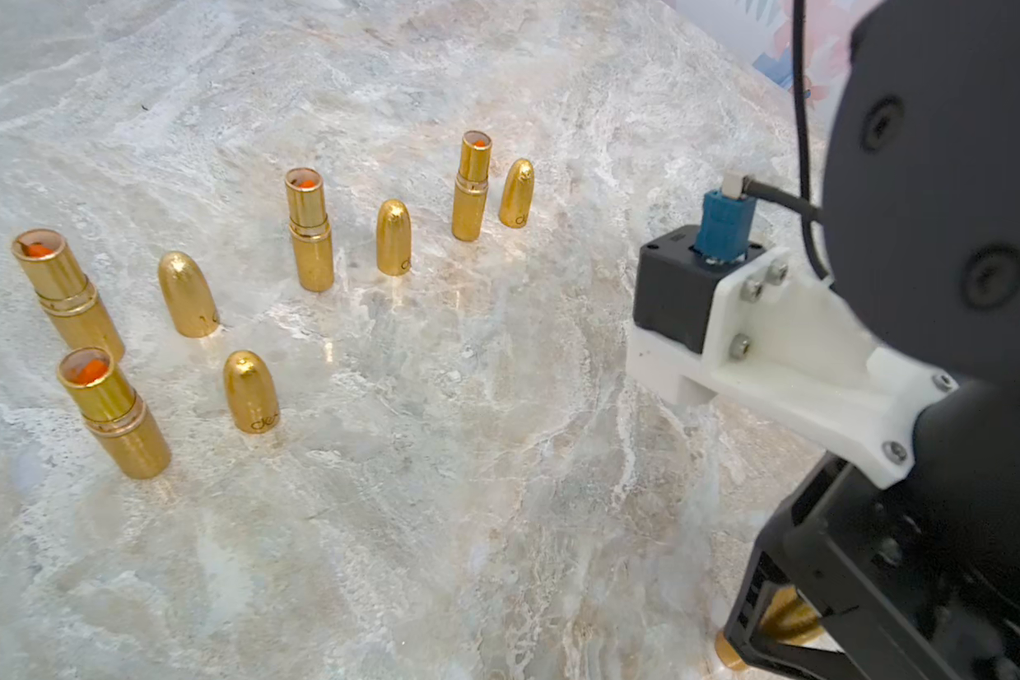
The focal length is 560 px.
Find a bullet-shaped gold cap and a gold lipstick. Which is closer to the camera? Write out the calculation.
Bullet-shaped gold cap: pixel (188, 300), depth ≈ 25.4 cm
Gold lipstick: pixel (118, 420), depth ≈ 19.6 cm
Depths: 19.6 < 25.4
Closer: gold lipstick
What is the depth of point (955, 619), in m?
0.123
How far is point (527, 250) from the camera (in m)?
0.359
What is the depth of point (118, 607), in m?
0.200
